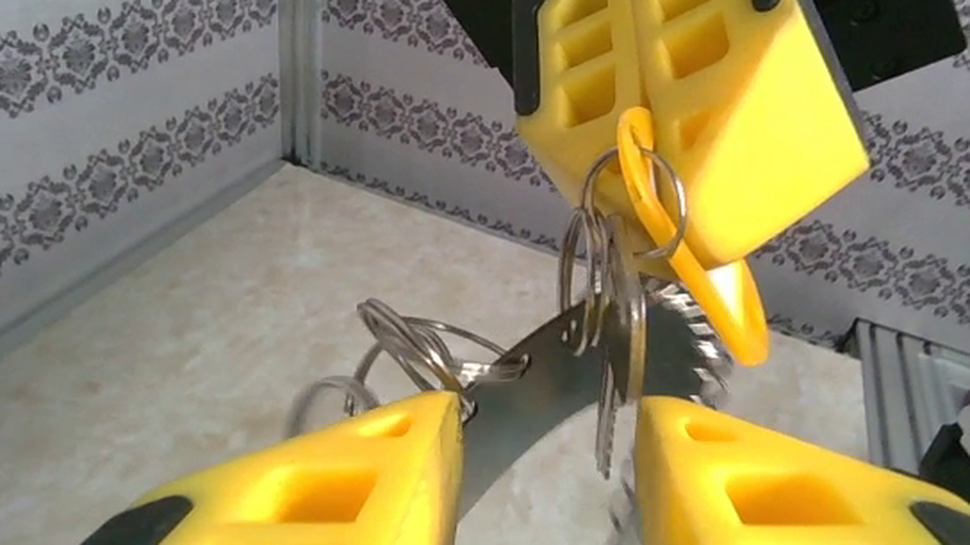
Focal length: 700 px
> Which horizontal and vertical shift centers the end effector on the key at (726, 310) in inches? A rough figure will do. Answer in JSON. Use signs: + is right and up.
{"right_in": 1, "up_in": 0}
